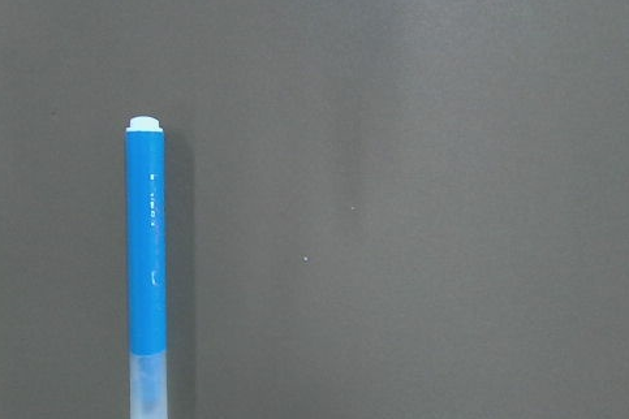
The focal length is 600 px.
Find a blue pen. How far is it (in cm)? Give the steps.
Position in the image: (143, 133)
Edges: (127, 279), (164, 278)
Size in pixels = √((164 − 127)² + (279 − 278)²) = 37 px
True size ≈ 1.5 cm
Distance from the camera = focal length × true size / size in pixels = 600 × 1.5 / 37 = 24.3 cm
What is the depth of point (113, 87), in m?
0.257
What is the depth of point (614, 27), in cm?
25.0
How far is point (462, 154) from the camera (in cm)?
25.3
